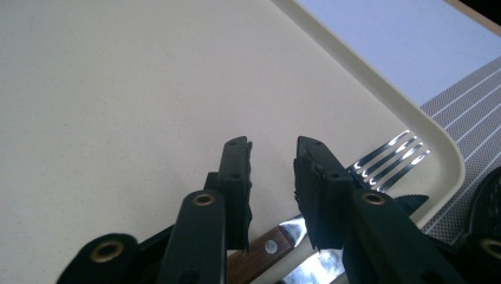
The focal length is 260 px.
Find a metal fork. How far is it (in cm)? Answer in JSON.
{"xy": [371, 169], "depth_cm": 16.3}
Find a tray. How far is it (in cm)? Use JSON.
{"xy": [140, 81], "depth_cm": 17.2}
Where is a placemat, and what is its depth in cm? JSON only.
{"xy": [463, 109], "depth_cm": 22.0}
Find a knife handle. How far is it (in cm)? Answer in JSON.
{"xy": [247, 265], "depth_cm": 11.1}
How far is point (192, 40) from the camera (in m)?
0.204
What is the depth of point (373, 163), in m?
0.166
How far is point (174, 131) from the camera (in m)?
0.156
